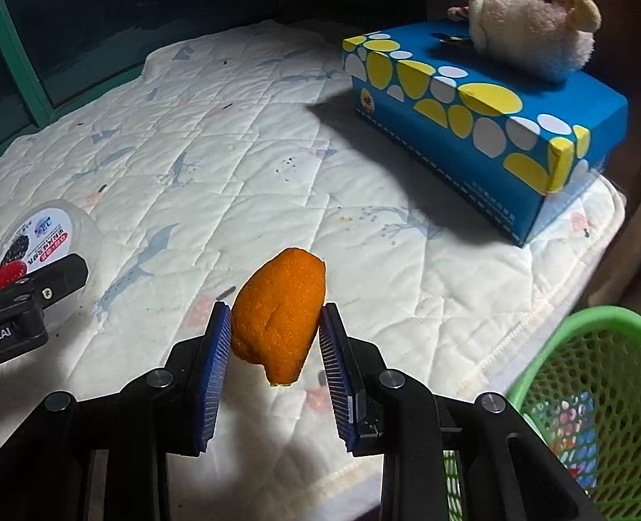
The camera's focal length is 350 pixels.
The point at (111, 62) has a depth from the camera of 0.512 m.
The depth of the tub @ (52, 239) is 0.154 m.
Looking through the camera, the blue tissue box @ (489, 116) is about 0.174 m away.
Between the point at (438, 170) and the point at (116, 73), the lens is nearest to the point at (438, 170).
From the viewpoint of this photo, the small plush toy @ (529, 18) is 0.149 m away.
The camera is separated from the point at (160, 202) by 0.285 m.
The point at (128, 59) has a depth from the camera of 0.531 m.
Measured from the camera, the point at (69, 351) is 0.196 m away.
